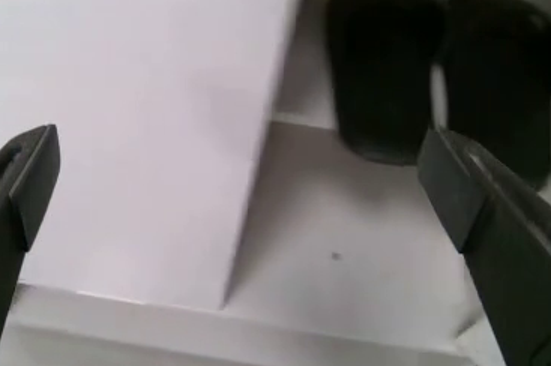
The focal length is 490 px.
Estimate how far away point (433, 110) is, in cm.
30.7
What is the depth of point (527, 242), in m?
0.09
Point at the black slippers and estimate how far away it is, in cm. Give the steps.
Position in the image: (445, 62)
Endpoints: (330, 55), (550, 99)
Span in the image = sqrt((550 - 330)^2 + (99 - 55)^2) = 224 px
Real span: about 13.5 cm
Depth = focal length * real span / span in the image = 490 * 13.5 / 224 = 29.5 cm
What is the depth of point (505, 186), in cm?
9.8
